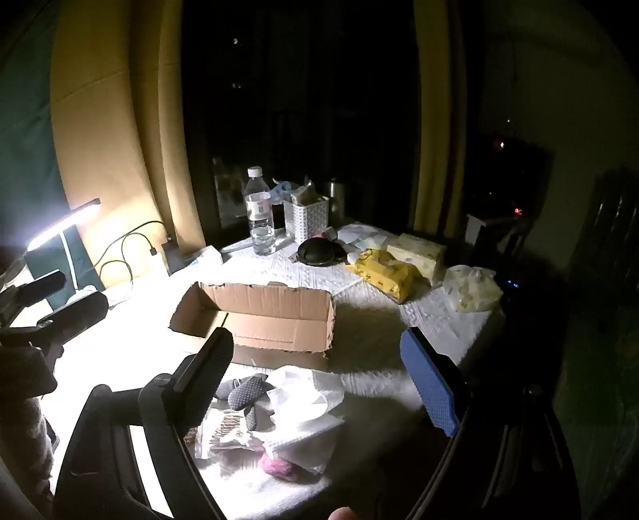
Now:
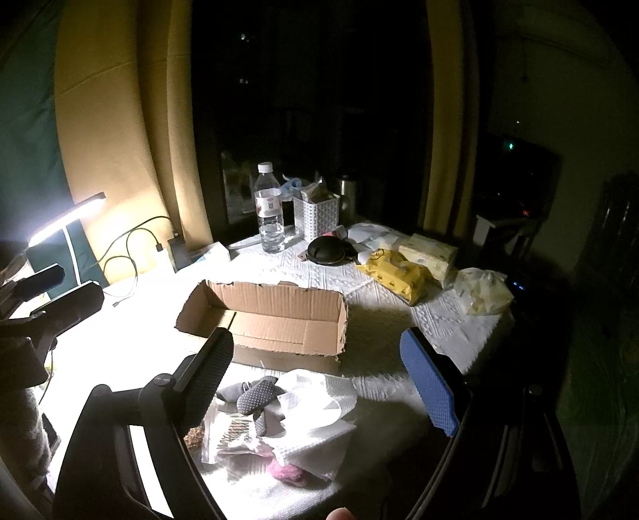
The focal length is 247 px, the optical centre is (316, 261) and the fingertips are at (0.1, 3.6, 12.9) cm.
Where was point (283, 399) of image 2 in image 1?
[272, 394]
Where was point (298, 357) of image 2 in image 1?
[286, 354]
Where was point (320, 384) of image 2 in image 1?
[307, 379]
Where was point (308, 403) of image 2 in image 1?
[297, 398]
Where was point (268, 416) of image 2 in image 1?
[258, 411]
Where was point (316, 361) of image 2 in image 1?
[305, 358]
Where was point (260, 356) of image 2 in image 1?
[251, 354]
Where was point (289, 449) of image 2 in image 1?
[278, 442]
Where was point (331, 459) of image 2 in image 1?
[320, 453]
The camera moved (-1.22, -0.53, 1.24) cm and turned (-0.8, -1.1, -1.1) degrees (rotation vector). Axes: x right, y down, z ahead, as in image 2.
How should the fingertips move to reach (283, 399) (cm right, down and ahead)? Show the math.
Match in image 1: (272, 394)
Lens distortion: significant, but it mostly cancels in the depth
Without the rotation = (272, 394) rotated by (0.8, 1.1, 1.1) degrees = (275, 388)
Disparity in y = 388 - 399 = -11 px
Pixels from centre = 388 - 261 = 127 px
Depth = (focal length · move down - pixels from centre · move ahead) / disparity = (247 · (-0.53) - 127 · 1.24) / (-11) = (-130.91 - 157.48) / (-11) = -288.39 / (-11) = 26.2 cm
Right of the camera ≈ -4.0 cm
Down from the camera ≈ 16.5 cm
From the fingertips = (right, down, depth) - fingertips = (-4.0, 16.5, 26.2) - (0.1, 3.6, 12.9) = (-4.1, 12.9, 13.3) cm
Is that point where the fingertips would close? no
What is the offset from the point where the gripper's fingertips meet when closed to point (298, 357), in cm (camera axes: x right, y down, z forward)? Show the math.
Match in image 1: (286, 354)
Lens distortion: small
Without the rotation = (286, 354) rotated by (0.8, 1.1, 1.1) degrees = (289, 349)
Disparity in x = 289 - 298 = -9 px, too small to triangulate
Depth ≈ 30.6 cm
Right of the camera ≈ -2.4 cm
Down from the camera ≈ 12.5 cm
From the fingertips = (right, down, depth) - fingertips = (-2.4, 12.5, 30.6) - (0.1, 3.6, 12.9) = (-2.5, 8.9, 17.7) cm
Is that point where the fingertips would close? no
